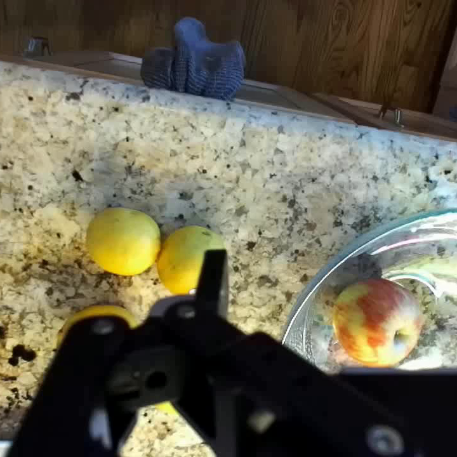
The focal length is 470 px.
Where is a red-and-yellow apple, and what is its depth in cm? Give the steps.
Location: (377, 322)
Opposite edges: (332, 322), (421, 322)
Size in pixels = 421 − 332 = 89 px
Actual size ≈ 8.2 cm
Distance from the camera = focal length × actual size ÷ size in pixels = 470 × 8.2 ÷ 89 = 43.3 cm
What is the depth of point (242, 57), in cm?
52.6
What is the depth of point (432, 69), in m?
1.760
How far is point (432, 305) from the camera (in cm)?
52.0
